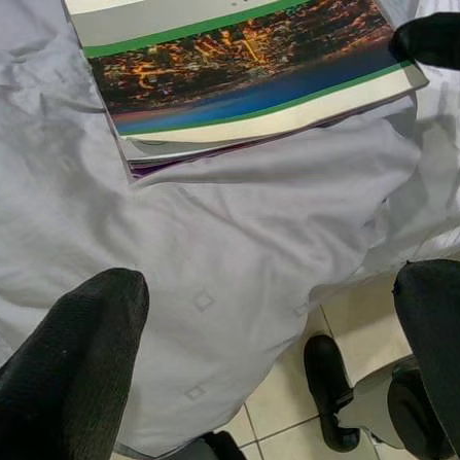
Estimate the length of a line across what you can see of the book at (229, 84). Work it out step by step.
Actual span ≈ 21.3 cm
Endpoints: (98, 84), (424, 84)
Apparent span = 424 - 98 = 326 px
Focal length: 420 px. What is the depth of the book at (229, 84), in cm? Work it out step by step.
Depth = focal length × actual span / apparent span = 420 × 21.3 / 326 = 27.4 cm
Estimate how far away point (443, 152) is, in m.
0.339
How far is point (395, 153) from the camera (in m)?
0.266
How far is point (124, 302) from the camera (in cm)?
8.4
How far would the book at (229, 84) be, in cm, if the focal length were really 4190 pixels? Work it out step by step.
Depth = focal length × actual span / apparent span = 4190 × 21.3 / 326 = 273.8 cm
